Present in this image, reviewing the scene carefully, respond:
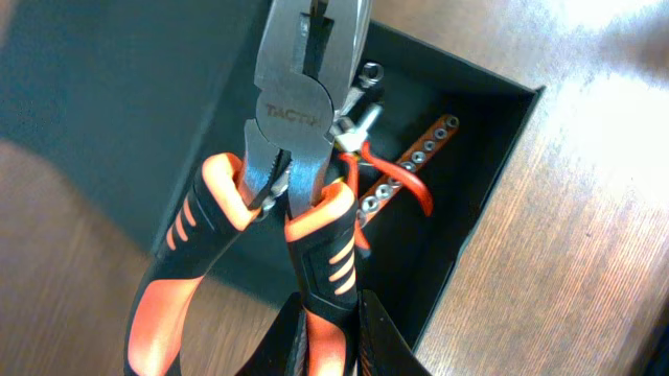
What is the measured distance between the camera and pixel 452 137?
0.924 feet

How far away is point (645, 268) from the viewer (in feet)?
0.924

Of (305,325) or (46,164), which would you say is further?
(46,164)

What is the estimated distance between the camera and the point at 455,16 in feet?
0.915

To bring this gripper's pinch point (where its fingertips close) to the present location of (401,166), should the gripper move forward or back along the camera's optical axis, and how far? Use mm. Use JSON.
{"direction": "forward", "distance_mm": 164}

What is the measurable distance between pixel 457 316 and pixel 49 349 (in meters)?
0.383

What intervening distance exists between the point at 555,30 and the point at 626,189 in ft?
0.472

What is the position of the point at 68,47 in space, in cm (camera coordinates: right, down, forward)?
(-23.9, -12.7, 30.1)

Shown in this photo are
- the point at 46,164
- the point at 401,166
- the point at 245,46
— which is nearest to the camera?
the point at 245,46

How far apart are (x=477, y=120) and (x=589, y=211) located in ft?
0.399

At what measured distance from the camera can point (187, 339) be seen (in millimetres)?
311

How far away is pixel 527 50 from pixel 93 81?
1.229 ft

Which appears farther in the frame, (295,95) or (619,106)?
(619,106)

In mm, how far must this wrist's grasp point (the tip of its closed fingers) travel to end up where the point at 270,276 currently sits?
205

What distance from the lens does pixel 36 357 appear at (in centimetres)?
32.3

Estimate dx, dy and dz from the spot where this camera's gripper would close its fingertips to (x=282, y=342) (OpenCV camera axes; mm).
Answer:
(-9, -4, -30)

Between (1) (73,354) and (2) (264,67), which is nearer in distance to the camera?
(2) (264,67)

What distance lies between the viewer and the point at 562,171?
28.1 cm

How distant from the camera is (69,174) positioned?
0.309 m

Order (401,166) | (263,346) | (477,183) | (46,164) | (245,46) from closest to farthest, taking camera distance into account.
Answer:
(263,346), (245,46), (477,183), (401,166), (46,164)

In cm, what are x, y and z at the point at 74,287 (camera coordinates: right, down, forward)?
(-24.5, 9.3, 31.6)

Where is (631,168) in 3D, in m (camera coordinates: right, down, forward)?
(0.245, -0.017, 0.278)

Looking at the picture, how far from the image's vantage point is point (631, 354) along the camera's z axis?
0.287 metres

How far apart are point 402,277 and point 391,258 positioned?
0.063 ft

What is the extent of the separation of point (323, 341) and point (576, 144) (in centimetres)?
29.3

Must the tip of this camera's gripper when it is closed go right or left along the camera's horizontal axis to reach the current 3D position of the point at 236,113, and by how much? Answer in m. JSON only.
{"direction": "left", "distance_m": 0.062}

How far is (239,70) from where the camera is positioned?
213 millimetres
